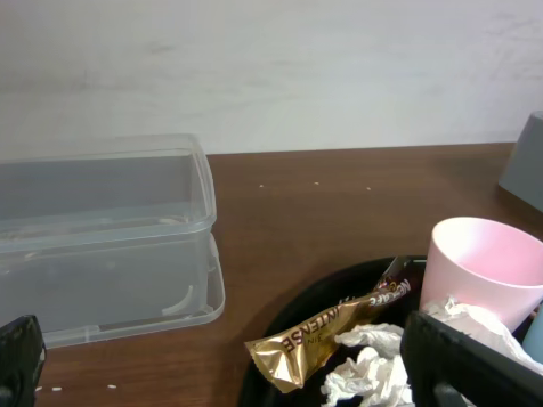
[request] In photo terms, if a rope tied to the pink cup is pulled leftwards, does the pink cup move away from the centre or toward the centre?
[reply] toward the centre
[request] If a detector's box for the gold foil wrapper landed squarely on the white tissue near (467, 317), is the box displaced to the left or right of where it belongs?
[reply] right
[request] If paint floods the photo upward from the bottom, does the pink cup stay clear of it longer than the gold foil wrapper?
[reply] yes
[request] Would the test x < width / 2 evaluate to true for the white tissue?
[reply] no
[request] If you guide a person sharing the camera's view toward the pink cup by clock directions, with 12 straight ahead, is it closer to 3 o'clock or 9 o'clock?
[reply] 3 o'clock
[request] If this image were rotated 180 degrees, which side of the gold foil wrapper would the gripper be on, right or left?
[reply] right
